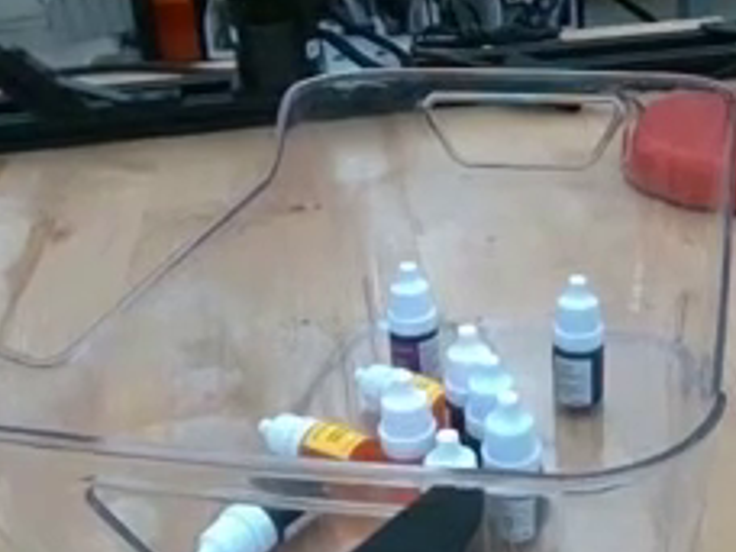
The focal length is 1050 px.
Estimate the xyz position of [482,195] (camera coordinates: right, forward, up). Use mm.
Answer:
(49, 436, 33)

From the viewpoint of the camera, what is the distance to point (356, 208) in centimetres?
43.9

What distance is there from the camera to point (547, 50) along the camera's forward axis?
0.75 meters

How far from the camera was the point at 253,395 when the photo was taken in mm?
411

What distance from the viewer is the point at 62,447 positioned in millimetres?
216

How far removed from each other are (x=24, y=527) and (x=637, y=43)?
0.62 m

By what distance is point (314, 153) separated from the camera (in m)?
0.42

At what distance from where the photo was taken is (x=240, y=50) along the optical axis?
2.343 feet

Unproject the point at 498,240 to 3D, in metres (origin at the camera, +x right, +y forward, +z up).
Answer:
(0.056, 0.442, 0.015)

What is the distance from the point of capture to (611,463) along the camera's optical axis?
0.35 meters

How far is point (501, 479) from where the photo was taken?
17.8cm

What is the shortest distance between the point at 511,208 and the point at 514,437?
6.13 inches

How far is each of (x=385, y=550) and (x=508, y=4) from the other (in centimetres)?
190.3

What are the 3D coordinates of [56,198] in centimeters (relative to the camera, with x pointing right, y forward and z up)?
(-17.5, 63.9, 4.4)

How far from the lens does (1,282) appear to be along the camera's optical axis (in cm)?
53.7

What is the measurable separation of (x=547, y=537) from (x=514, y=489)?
15mm
